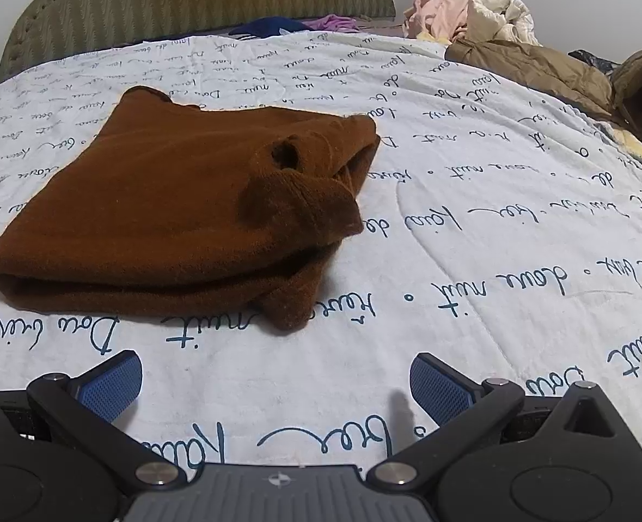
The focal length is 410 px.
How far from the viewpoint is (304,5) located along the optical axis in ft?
5.496

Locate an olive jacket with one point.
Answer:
(610, 86)

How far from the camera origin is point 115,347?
16.6 cm

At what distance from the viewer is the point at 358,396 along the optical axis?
157 mm

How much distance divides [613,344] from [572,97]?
478 millimetres

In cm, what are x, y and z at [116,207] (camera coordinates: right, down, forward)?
(-11.2, -3.0, 20.3)

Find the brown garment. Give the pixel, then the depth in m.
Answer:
(174, 217), 0.201 m

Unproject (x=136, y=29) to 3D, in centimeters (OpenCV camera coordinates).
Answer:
(-64.9, -85.2, 119.1)

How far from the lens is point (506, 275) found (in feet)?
0.707

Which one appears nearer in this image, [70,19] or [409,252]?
[409,252]

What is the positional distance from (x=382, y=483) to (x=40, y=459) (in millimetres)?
56

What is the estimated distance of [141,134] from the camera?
0.958 feet

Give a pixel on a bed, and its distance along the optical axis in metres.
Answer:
[474, 277], 0.214 metres

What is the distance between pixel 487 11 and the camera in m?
0.813

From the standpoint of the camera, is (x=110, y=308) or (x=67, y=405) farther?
(x=110, y=308)

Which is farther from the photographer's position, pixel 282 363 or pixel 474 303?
pixel 474 303

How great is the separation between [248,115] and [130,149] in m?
0.121

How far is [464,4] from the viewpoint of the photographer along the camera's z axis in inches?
39.01

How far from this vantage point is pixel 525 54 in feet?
1.811

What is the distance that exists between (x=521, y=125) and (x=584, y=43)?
189.4 cm
